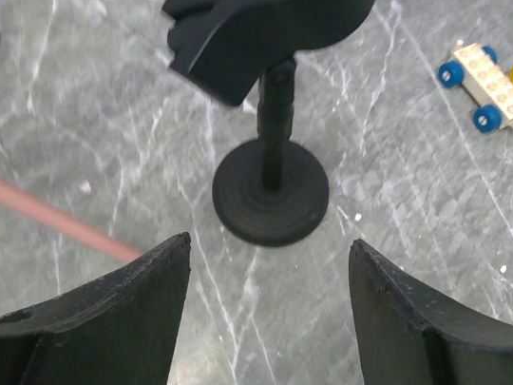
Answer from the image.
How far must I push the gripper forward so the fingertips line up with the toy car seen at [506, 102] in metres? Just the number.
0.262
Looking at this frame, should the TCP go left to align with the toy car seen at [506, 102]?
no
